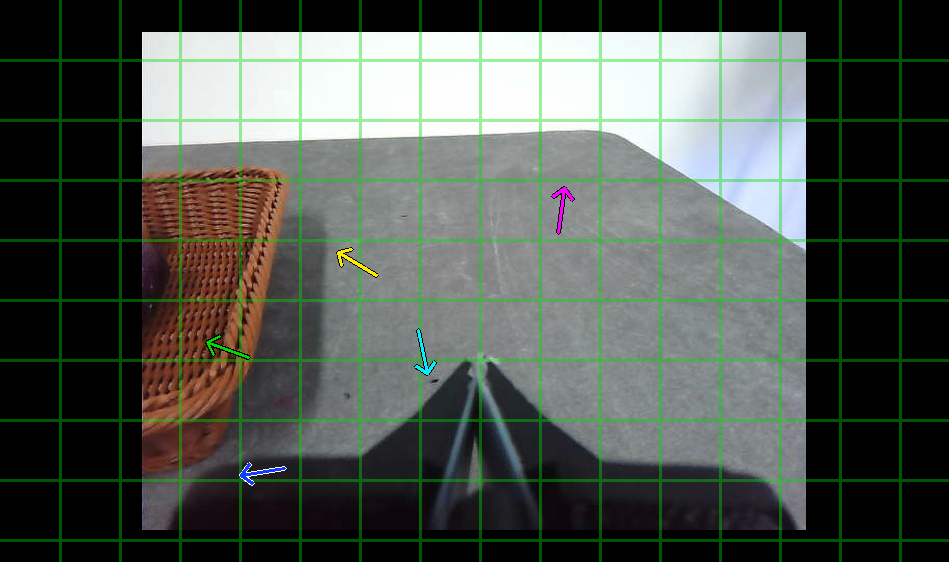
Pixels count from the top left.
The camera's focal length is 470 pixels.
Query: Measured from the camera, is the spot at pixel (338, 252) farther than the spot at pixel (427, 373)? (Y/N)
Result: Y
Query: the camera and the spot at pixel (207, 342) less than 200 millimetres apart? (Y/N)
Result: N
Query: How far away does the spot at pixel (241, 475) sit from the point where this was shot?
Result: Roughly 54 millimetres from the viewpoint.
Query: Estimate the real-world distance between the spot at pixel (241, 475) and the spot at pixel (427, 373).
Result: About 254 millimetres apart.
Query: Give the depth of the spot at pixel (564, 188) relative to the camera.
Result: I'd estimate 586 millimetres.
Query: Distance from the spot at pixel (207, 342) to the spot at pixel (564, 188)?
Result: It's about 428 millimetres.
